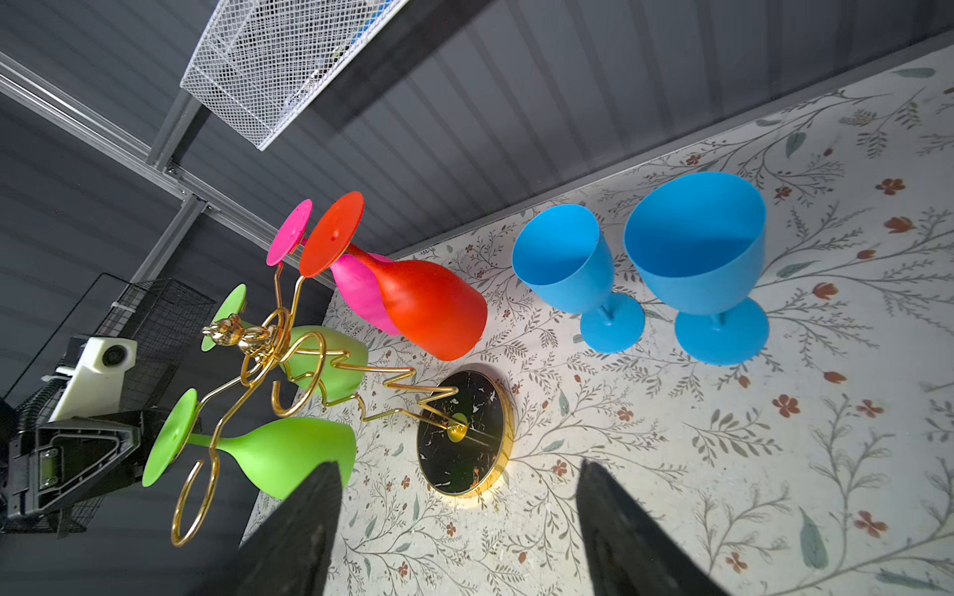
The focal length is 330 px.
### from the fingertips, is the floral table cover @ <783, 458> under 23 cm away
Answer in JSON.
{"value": false}

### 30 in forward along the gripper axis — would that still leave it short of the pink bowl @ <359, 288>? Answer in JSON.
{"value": false}

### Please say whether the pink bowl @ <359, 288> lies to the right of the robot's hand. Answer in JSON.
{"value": false}

